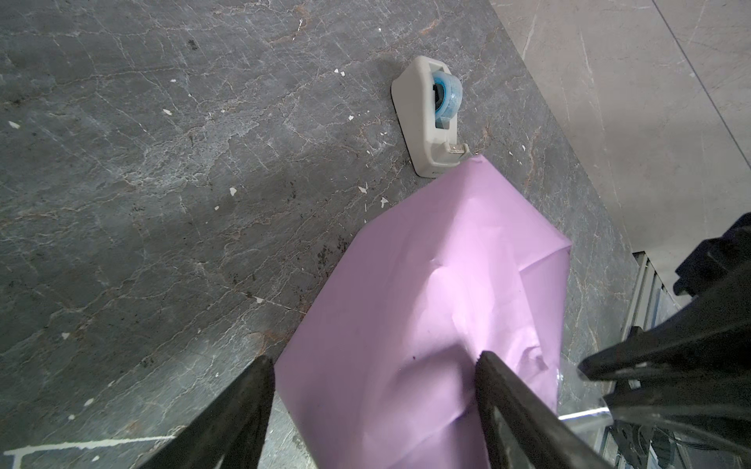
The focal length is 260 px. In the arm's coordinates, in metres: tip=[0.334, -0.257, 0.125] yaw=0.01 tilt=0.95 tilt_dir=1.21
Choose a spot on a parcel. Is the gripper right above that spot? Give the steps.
Parcel: at (426, 304)
Spot straight below the gripper: (372, 373)
Gap right in the picture ≈ 0.010 m
Gap up in the picture ≈ 0.021 m
Picture right, in the arm's axes = (cos(yaw), sin(yaw)) = (cos(0.01), sin(0.01)) = (1.000, 0.010)
Picture up, in the arm's axes = (-sin(yaw), cos(yaw)) = (-0.010, 1.000)
Move = gap right × picture right + gap up × picture up = 0.010 × (1.000, 0.010) + 0.021 × (-0.010, 1.000) = (0.010, 0.021) m
Target = tip + move = (0.334, -0.257) + (0.010, 0.021) = (0.344, -0.236) m
Distance to move = √(0.010² + 0.021²) = 0.023 m
Lined up (within 0.02 m)? 0.023 ≥ 0.02, so no
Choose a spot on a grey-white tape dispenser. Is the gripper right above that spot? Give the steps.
Grey-white tape dispenser: at (430, 117)
Spot straight below the gripper: (372, 373)
Gap right in the picture ≈ 0.106 m
Gap up in the picture ≈ 0.214 m
Picture right, in the arm's axes = (cos(yaw), sin(yaw)) = (cos(0.01), sin(0.01)) = (1.000, 0.010)
Picture up, in the arm's axes = (-sin(yaw), cos(yaw)) = (-0.010, 1.000)
Move = gap right × picture right + gap up × picture up = 0.106 × (1.000, 0.010) + 0.214 × (-0.010, 1.000) = (0.104, 0.215) m
Target = tip + move = (0.334, -0.257) + (0.104, 0.215) = (0.438, -0.042) m
Distance to move = √(0.104² + 0.215²) = 0.239 m
Lined up (within 0.02 m)? 0.239 ≥ 0.02, so no
